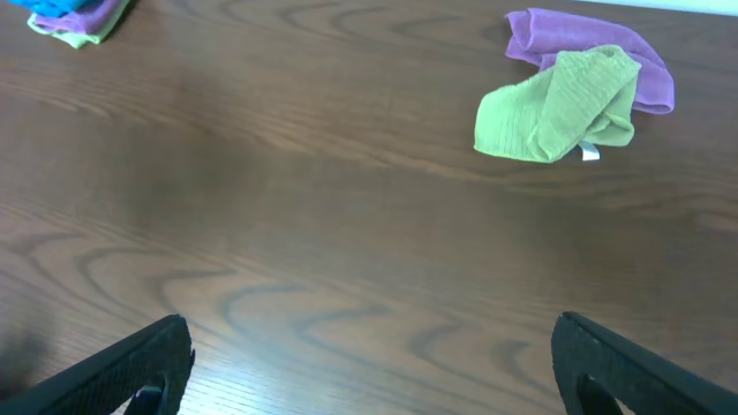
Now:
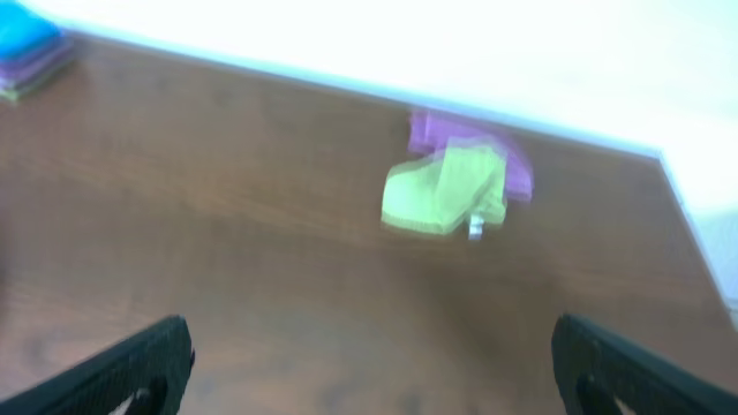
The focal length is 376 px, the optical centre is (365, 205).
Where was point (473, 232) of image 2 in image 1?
[588, 158]
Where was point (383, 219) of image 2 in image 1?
[476, 148]
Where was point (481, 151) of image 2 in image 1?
[605, 54]
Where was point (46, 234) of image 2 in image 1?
[146, 180]
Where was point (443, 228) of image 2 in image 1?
[549, 157]
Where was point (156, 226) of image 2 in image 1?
[239, 167]
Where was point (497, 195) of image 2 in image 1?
[623, 110]
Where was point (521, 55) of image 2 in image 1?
out of view
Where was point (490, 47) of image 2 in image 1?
out of view
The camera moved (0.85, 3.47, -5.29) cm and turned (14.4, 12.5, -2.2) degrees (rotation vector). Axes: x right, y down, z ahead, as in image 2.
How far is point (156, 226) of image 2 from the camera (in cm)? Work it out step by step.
Match in image 1: (239, 167)
Lens distortion: small
With the camera's turn undone = (239, 167) rotated by (-14.4, -12.5, 2.2) degrees = (137, 256)
Disparity in y = 256 - 226 = 30 px
Pixels from centre = 256 - 205 = 51 px
Depth = (focal length · move down - pixels from centre · move ahead) / disparity = (376 · 3.47 - 51 · (-5.29)) / 30 = (1304.72 - (-269.79)) / 30 = 1574.51 / 30 = 52.5 cm
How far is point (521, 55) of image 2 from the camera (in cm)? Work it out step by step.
Match in image 1: out of view, so can't triangulate
Depth by eye ≈ 65.8 cm
